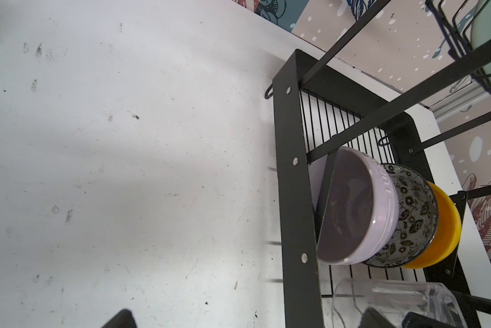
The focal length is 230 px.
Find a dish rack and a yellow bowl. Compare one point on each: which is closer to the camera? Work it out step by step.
Dish rack: at (352, 112), depth ≈ 41.7 cm
Yellow bowl: at (446, 239), depth ≈ 26.5 cm
Comparison: 26.5 < 41.7
Closer to the camera: yellow bowl
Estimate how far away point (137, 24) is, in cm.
28.3
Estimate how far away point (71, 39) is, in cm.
23.7
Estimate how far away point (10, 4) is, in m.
0.220
